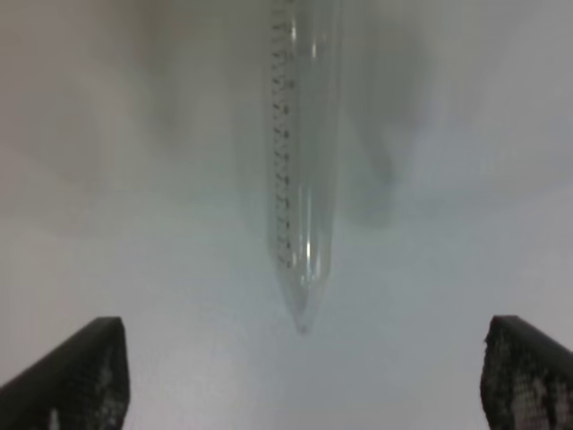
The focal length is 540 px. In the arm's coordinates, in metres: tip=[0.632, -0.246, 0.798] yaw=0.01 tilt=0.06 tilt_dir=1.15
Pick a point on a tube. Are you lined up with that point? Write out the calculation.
Tube: at (304, 178)
Where the gripper would land: (287, 259)
Offset right in the picture ≈ 0.004 m
Offset up in the picture ≈ 0.026 m
Picture right, in the arm's axes = (cos(yaw), sin(yaw)) = (cos(0.01), sin(0.01)) = (1.000, 0.010)
Picture up, in the arm's axes = (-sin(yaw), cos(yaw)) = (-0.010, 1.000)
Move = offset right * picture right + offset up * picture up = 0.004 * (1.000, 0.010) + 0.026 * (-0.010, 1.000) = (0.004, 0.026) m
Goal = tip + move = (0.632, -0.246) + (0.004, 0.026) = (0.636, -0.220) m
Distance to move = sqrt(0.004^2 + 0.026^2) = 0.026 m
Lined up (within 0.02 m)? 0.026 >= 0.02, so no
